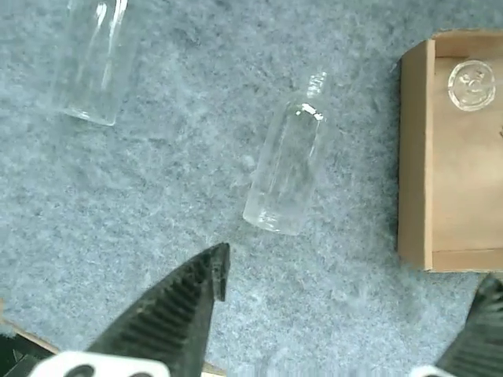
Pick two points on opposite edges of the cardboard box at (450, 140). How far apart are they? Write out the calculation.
Actual span: about 15.4 cm
Edges: (450, 31), (450, 272)
Span in the image = 272 - 31 = 241 px
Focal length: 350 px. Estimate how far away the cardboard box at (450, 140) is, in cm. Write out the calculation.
Distance from the camera = focal length * actual span / span in the image = 350 * 15.4 / 241 = 22.4 cm
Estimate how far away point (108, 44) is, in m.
0.248
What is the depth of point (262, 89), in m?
0.257
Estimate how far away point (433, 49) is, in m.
0.219
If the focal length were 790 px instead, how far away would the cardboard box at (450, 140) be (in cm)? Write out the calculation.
Distance from the camera = focal length * actual span / span in the image = 790 * 15.4 / 241 = 50.5 cm
